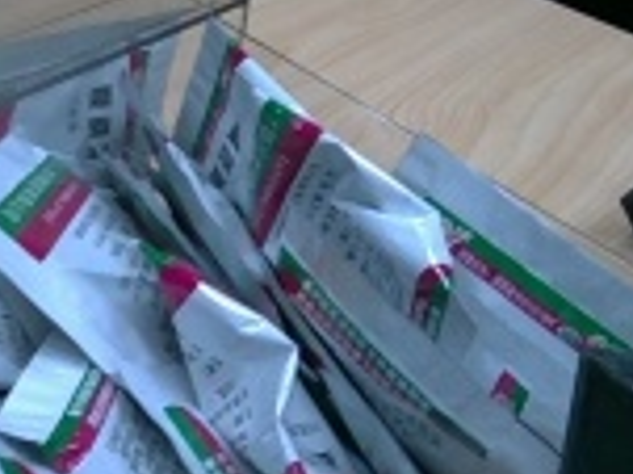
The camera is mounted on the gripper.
the spot at (69, 367) depth (from camera) (centimeters) = 16.4
lens-to-spot at (500, 69) distance (centimeters) = 49.1
the spot at (220, 450) camera depth (centimeters) = 16.9
the spot at (295, 52) vs the spot at (207, 308) nearer = spot at (207, 308)
the spot at (513, 241) vs the spot at (98, 278) closest = spot at (98, 278)
